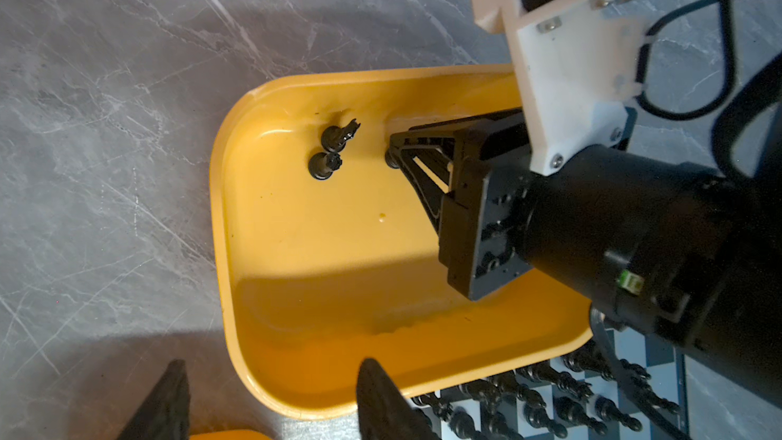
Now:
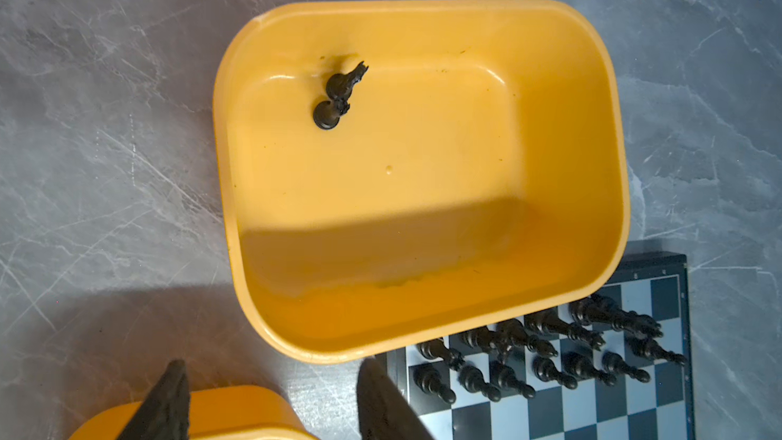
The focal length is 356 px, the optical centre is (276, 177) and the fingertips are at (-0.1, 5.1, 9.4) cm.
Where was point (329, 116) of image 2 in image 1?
[323, 170]
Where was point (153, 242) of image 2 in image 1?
[154, 289]
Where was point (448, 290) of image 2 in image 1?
[440, 340]
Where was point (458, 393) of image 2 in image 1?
out of view
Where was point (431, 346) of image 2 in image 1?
[422, 397]
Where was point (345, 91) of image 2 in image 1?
[338, 146]
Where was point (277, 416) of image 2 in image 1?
out of view
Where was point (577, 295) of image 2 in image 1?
[567, 348]
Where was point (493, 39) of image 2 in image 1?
[481, 94]
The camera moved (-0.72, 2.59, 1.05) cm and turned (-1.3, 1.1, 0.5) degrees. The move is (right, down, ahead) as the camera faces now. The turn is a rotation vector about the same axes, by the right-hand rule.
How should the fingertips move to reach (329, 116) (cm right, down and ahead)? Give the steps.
Match in image 1: (323, 170)
Lens distortion: small, but non-square pixels can throw off triangulation
Depth ≈ 23.0 cm
Right of the camera ≈ 3.4 cm
Down from the camera ≈ -3.7 cm
Offset = (right, down, depth) − fingertips = (3.4, -3.7, 23.0) − (-0.1, 5.1, 9.4) = (3.5, -8.8, 13.6) cm
Between the fingers? no
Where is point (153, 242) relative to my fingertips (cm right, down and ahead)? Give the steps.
Match in image 1: (154, 289)
Lens distortion: small, but non-square pixels can throw off triangulation
Depth ≈ 21.6 cm
Right of the camera ≈ -7.5 cm
Down from the camera ≈ 3.7 cm
Offset = (right, down, depth) − fingertips = (-7.5, 3.7, 21.6) − (-0.1, 5.1, 9.4) = (-7.4, -1.4, 12.2) cm
Between the fingers? no
